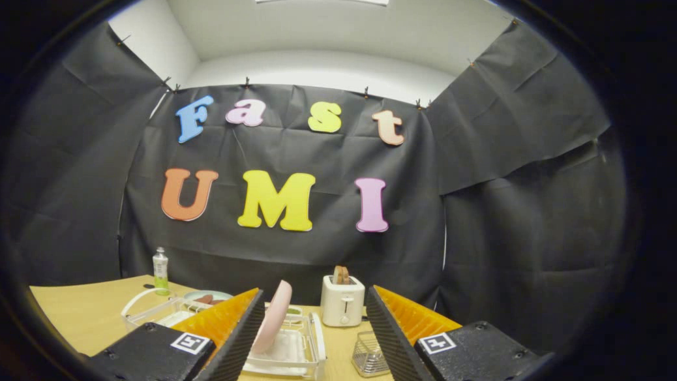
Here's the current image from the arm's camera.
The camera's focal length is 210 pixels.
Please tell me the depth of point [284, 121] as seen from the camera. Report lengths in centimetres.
Estimated at 109.6 centimetres.
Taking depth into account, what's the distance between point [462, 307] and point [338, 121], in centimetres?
Around 131.7 centimetres.
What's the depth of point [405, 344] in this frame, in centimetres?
6.5 centimetres or so.
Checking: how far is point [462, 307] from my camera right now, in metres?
About 0.708 metres from the camera.
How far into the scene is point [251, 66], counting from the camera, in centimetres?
125.3 centimetres, roughly.
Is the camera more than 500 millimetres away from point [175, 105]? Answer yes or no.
Yes.
